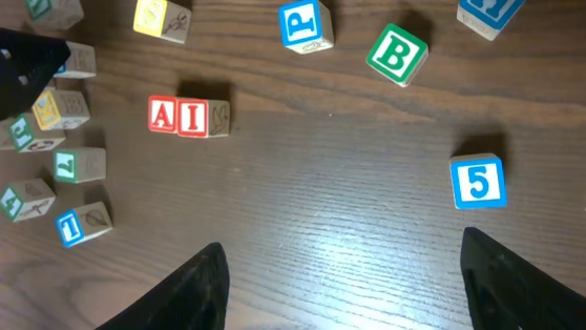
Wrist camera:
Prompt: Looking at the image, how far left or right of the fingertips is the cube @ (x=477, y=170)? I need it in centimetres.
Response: right: 8.9 cm

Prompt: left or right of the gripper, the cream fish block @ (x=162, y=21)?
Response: left

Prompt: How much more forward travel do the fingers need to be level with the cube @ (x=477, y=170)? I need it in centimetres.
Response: 11.2 cm

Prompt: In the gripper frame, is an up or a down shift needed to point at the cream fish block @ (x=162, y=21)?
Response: up

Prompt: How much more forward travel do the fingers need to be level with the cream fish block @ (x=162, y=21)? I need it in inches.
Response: 8.5 in

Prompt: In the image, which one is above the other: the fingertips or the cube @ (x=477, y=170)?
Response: the cube @ (x=477, y=170)

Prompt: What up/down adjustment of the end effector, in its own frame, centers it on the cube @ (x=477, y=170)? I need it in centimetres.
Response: down: 3.4 cm

